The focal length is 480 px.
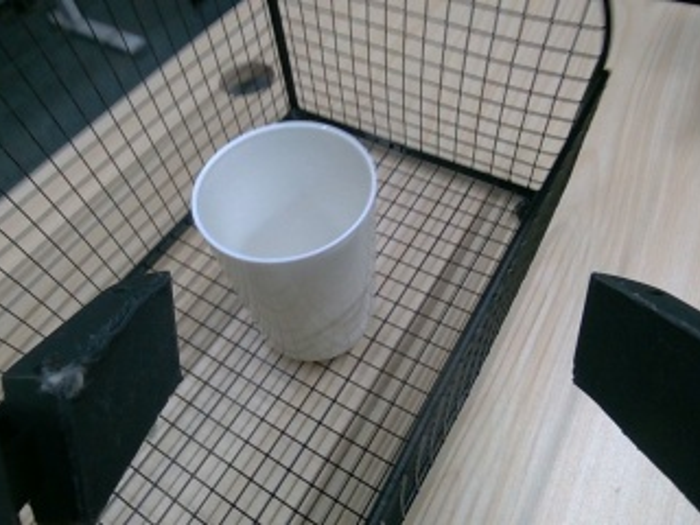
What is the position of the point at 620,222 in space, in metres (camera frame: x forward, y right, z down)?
(0.299, 0.168, -0.025)

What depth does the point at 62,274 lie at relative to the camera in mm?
306

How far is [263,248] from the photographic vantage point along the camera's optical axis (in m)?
0.24

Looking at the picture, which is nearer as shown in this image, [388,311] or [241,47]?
[388,311]

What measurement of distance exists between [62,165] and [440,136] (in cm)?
29.4

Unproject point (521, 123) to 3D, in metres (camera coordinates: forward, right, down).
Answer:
(0.353, 0.126, -0.102)

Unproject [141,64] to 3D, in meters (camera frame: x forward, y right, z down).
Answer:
(1.512, -0.678, -0.643)

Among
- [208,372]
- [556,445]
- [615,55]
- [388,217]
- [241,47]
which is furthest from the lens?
[241,47]

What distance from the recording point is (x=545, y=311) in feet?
0.88

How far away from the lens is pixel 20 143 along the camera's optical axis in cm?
135.9

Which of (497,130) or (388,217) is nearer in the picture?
(388,217)

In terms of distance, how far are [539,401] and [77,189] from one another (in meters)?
0.34

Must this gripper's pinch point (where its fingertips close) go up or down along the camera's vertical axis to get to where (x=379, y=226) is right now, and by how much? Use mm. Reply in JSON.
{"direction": "up", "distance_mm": 31}

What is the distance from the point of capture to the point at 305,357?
0.24 m

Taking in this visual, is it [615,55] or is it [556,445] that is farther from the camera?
[615,55]

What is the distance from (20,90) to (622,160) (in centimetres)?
180.6

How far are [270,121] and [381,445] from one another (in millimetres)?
261

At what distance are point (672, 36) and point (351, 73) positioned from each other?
0.27 metres

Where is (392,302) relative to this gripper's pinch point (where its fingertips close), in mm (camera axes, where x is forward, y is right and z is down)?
(163, 19, 16)

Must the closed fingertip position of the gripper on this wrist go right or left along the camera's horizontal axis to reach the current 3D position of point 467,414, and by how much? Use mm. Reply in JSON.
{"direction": "right", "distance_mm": 52}

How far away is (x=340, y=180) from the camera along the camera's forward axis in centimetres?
21.5

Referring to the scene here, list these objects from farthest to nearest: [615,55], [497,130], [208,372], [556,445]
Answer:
[615,55]
[497,130]
[208,372]
[556,445]

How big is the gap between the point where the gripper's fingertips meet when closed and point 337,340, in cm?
12.4

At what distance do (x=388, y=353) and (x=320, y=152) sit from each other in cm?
11.5

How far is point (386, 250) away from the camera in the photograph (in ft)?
0.98

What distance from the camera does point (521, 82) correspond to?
38.2 cm

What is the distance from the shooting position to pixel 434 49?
1.361 ft
